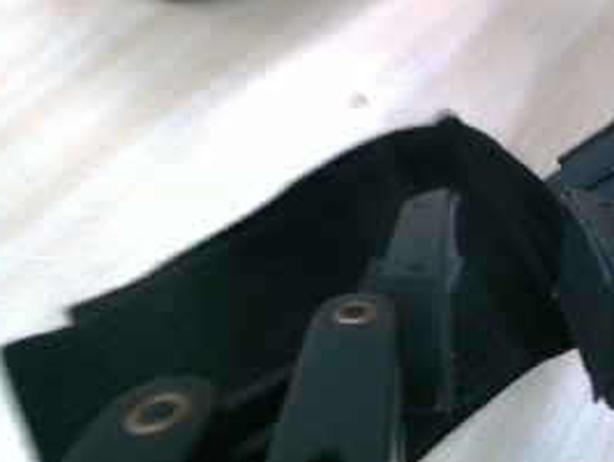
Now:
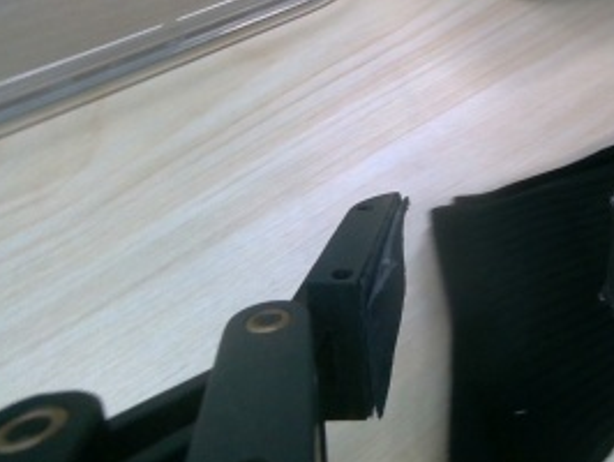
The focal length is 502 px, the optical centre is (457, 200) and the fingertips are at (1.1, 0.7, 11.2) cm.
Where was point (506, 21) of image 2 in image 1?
[167, 36]
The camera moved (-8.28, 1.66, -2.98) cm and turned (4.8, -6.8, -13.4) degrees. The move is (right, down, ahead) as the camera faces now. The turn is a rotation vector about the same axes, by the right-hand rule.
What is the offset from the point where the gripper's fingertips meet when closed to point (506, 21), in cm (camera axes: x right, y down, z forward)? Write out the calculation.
Same point in image 1: (167, 36)
Lens distortion: small
Without the rotation = (167, 36) rotated by (-4.8, 6.8, 13.4) degrees = (284, 38)
Parallax in x = 284 − 506 = -222 px
Pixels from centre = 284 − 457 = -173 px
Depth = (focal length × move right − pixels from centre × move ahead) ÷ parallax = (502 × (-8.28) − (-173) × (-2.98)) ÷ (-222) = (-4156.56 − 515.54) ÷ (-222) = -4672.1 ÷ (-222) = 21.0 cm
Right of the camera = (x − centre x) × depth ÷ focal length = (506 − 457) × 21.0 ÷ 502 = 2.0 cm
Down from the camera = (y − centre y) × depth ÷ focal length = (21 − 200) × 21.0 ÷ 502 = -7.5 cm
Offset = (right, down, depth) − fingertips = (2.0, -7.5, 21.0) − (1.1, 0.7, 11.2) = (0.9, -8.2, 9.8) cm
Would closing now pinch that exact spot? no
